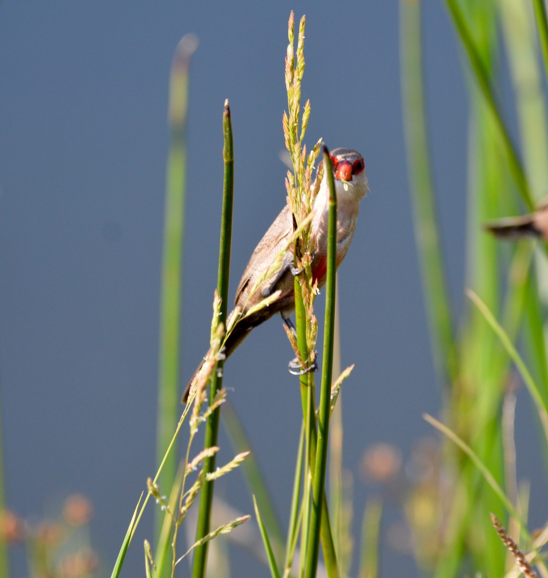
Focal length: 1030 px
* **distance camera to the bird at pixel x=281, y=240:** 13 in.
